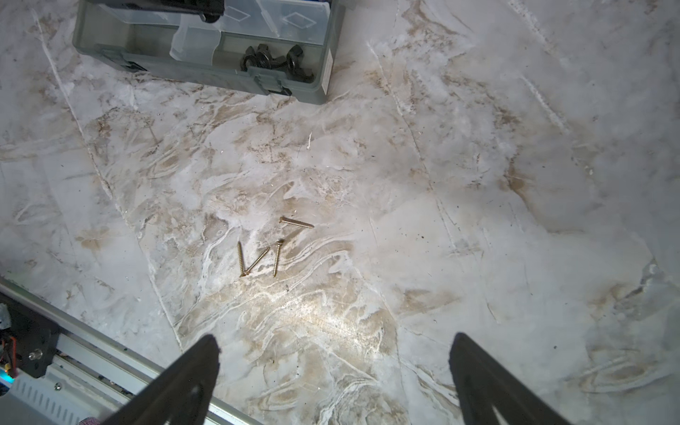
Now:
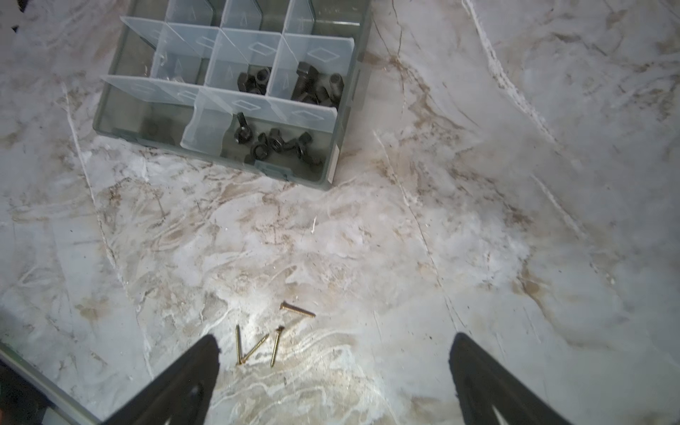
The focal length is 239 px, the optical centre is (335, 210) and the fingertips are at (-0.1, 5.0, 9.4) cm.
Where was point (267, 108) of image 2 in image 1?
[257, 15]
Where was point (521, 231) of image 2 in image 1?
[510, 131]
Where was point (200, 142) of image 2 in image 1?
[189, 55]
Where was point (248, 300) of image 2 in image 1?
[248, 218]
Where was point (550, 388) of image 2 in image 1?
[530, 271]
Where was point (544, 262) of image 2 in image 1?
[529, 159]
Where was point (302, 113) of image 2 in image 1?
[293, 18]
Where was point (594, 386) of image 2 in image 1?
[567, 266]
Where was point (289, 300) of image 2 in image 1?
[288, 215]
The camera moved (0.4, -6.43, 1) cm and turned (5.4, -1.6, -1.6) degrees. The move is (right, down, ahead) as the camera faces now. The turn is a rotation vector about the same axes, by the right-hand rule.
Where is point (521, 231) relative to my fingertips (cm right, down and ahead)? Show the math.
In image 1: (510, 131)
Lens distortion: small, but non-square pixels can throw off triangulation
Depth ≈ 22.6 cm
Right of the camera = (x - centre x) · depth / focal length = (521 - 335) · 22.6 / 239 = 17.6 cm
Down from the camera = (y - centre y) · depth / focal length = (231 - 210) · 22.6 / 239 = 2.0 cm
Offset = (right, down, depth) - fingertips = (17.6, 2.0, 22.6) - (-0.1, 5.0, 9.4) = (17.7, -3.0, 13.2) cm
Between the fingers? no
